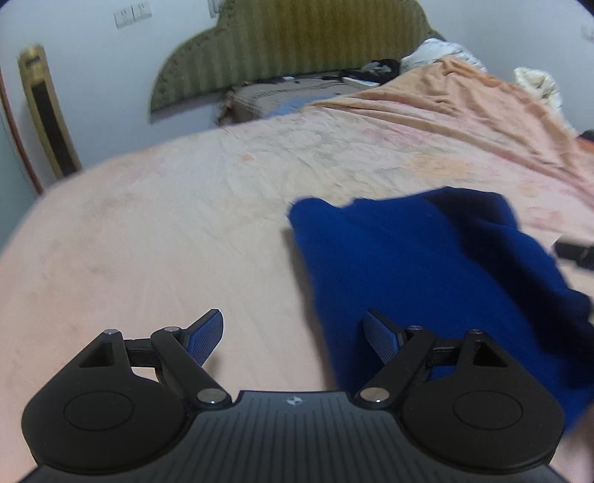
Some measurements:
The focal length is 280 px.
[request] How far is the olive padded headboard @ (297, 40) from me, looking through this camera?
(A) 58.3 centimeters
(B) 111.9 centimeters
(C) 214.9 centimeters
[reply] B
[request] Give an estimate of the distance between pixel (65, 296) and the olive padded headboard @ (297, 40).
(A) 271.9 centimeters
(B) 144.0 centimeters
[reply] B
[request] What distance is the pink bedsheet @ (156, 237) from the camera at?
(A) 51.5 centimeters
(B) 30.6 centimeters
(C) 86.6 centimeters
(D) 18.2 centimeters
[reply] B
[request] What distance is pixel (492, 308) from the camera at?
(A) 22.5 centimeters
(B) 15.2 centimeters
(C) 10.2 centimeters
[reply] B
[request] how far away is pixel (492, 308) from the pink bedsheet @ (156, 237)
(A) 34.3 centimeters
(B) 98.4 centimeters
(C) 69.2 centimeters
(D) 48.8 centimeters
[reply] A
